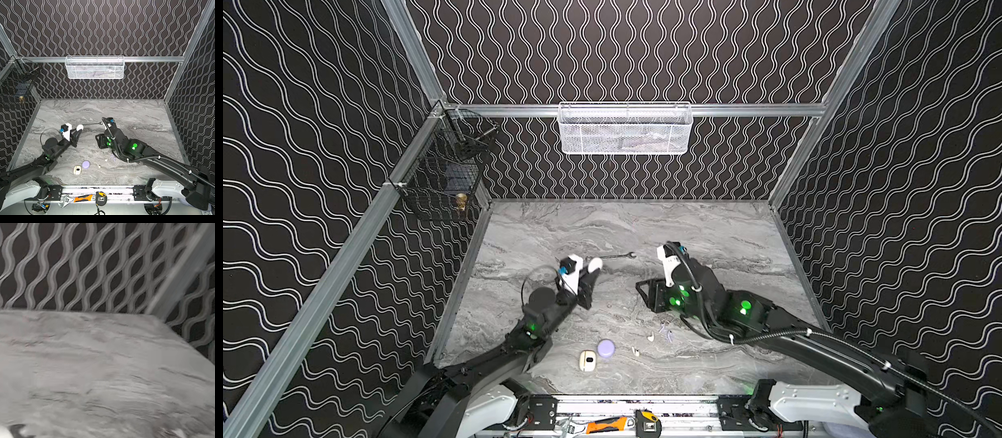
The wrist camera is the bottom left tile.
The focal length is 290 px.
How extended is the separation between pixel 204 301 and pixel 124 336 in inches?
10.60

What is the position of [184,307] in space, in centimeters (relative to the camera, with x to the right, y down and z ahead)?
(18.0, -5.2, 92.4)

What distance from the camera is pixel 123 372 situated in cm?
58.2

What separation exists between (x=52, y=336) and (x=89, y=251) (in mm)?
207

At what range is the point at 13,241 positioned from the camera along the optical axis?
53.4 centimetres

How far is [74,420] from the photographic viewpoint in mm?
408

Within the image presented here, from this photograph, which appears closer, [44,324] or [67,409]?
[67,409]

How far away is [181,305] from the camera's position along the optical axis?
0.928m

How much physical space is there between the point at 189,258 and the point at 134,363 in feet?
1.223

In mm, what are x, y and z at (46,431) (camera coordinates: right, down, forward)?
(-74, 119, 364)

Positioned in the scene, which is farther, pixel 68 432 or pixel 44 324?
pixel 44 324

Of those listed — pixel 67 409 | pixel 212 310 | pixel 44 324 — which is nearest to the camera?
pixel 67 409

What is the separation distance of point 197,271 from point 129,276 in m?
0.192

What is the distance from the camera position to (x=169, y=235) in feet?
2.665

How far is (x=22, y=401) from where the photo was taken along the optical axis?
1.260ft

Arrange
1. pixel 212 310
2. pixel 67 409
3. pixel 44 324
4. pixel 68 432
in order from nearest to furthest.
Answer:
pixel 68 432
pixel 67 409
pixel 44 324
pixel 212 310

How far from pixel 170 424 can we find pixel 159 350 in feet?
0.762

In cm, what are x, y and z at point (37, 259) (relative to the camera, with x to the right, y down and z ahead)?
(-13.7, -13.4, 59.3)

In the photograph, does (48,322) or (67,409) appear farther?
(48,322)

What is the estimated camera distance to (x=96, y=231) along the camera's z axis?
654 millimetres

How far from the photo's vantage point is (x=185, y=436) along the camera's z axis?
513 mm

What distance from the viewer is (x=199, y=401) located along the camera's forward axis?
2.056 ft

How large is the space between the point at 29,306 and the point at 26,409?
31.1 centimetres
